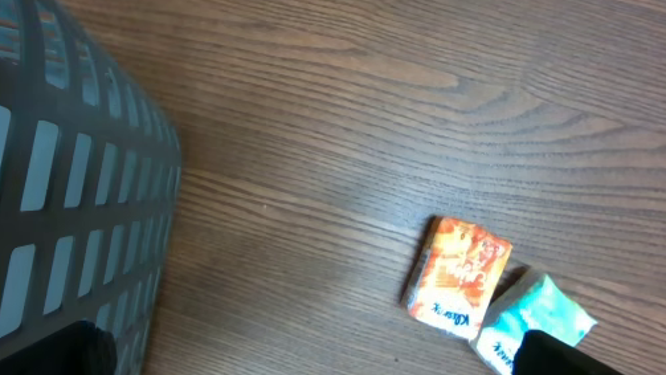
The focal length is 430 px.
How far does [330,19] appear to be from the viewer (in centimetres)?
33.6

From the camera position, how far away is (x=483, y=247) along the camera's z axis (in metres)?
0.308

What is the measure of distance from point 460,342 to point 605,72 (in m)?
0.236

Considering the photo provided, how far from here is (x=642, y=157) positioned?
34.0cm

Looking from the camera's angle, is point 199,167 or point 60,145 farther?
point 199,167

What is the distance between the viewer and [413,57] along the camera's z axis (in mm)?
337

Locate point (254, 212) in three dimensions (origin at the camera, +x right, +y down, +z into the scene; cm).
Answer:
(-6.1, 2.0, 33.1)

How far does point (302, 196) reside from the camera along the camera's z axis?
0.332 m

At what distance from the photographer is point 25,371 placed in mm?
68

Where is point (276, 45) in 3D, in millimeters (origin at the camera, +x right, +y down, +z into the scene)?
(-45, -110, 334)

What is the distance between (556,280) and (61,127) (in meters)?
0.341

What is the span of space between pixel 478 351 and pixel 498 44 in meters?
0.231

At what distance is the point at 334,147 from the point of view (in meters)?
0.334

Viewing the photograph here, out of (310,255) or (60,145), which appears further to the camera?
(310,255)

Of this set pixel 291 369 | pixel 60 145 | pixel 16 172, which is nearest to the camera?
pixel 16 172

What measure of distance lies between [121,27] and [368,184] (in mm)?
231

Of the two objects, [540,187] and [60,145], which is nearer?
[60,145]

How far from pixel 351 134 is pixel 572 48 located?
0.601ft

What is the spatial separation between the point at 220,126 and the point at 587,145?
0.929ft

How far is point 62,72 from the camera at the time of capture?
12.7 cm

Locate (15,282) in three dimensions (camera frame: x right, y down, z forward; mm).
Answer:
(-88, 27, 114)

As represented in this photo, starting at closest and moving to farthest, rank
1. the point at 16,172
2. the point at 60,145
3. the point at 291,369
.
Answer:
the point at 16,172 < the point at 60,145 < the point at 291,369

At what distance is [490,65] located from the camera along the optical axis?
1.112ft
